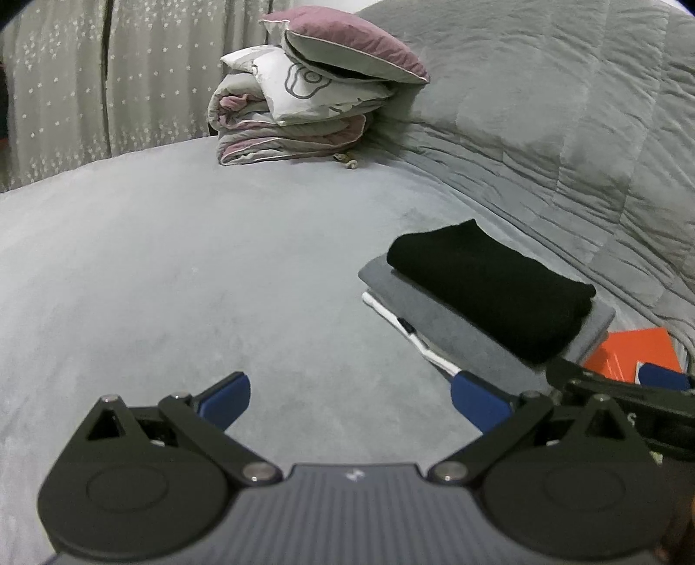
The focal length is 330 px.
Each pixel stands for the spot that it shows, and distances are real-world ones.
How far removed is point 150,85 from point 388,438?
8.695 ft

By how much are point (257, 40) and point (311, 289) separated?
251.2 cm

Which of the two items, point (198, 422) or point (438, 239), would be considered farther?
point (438, 239)

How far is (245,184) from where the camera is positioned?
0.72m

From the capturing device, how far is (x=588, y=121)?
1.350 feet

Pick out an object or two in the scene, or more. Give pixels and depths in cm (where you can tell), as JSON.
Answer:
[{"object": "mauve pillow", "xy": [356, 48], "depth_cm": 63.3}, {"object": "grey bed", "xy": [174, 261], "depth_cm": 43.8}, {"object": "star-patterned curtain", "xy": [65, 87]}]

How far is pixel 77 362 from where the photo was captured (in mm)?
265

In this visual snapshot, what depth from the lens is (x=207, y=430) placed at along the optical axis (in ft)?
0.23

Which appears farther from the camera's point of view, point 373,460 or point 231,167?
point 231,167

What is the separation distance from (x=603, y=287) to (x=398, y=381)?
41.2cm

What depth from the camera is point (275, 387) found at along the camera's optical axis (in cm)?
28.8

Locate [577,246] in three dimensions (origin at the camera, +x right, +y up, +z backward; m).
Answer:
(0.396, 0.103, -0.475)

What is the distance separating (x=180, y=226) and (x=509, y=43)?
847 millimetres

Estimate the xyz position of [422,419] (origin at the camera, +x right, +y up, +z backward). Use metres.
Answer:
(0.060, -0.103, -0.273)

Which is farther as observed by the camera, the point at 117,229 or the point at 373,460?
the point at 117,229

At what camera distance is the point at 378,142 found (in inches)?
38.07

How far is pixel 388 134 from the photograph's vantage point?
36.48 inches

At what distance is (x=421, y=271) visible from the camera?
1.059ft
